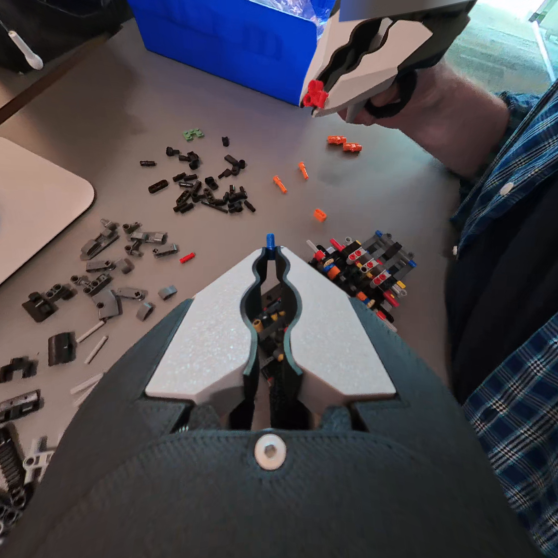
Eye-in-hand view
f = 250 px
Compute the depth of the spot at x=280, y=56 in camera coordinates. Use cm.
The spot at x=280, y=56 appears at a camera distance of 33.4 cm.
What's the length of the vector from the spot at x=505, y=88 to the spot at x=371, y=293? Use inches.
From the spot at x=505, y=88 to the spot at x=371, y=293 it is 117.4 in.
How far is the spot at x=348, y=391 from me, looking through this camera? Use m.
Measured from the camera, the spot at x=348, y=391 is 0.065 m away.
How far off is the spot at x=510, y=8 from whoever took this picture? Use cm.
Along the camera's viewing axis, the spot at x=510, y=8 is 284.3 cm out.
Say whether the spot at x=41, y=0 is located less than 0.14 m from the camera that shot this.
no
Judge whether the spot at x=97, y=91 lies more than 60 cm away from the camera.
no
